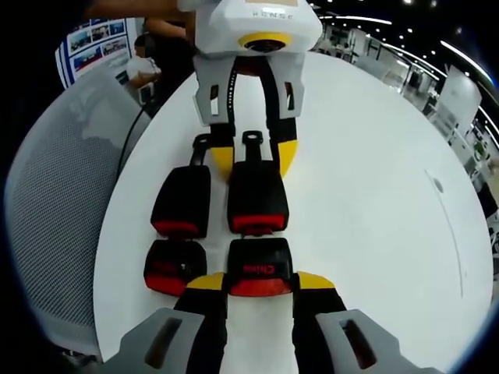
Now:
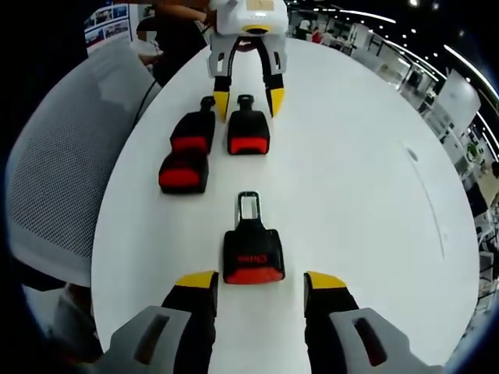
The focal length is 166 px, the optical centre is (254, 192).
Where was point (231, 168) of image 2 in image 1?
hidden
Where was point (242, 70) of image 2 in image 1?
[248, 94]
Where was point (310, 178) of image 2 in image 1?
[337, 255]
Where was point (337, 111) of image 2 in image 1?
[360, 143]
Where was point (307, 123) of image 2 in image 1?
[330, 168]
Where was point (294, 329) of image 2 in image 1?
out of view
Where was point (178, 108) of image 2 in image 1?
[168, 152]
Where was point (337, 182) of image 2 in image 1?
[368, 254]
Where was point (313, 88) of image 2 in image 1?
[328, 112]
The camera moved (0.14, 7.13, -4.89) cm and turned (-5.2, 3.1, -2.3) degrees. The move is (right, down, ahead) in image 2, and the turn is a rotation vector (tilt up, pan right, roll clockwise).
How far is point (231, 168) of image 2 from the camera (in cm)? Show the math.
Match in image 1: hidden, so can't triangulate
Estimated depth ~ 19.8 cm
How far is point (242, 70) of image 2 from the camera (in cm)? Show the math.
Match in image 1: (248, 94)
Lens distortion: too large to triangulate
Estimated depth ~ 36.8 cm
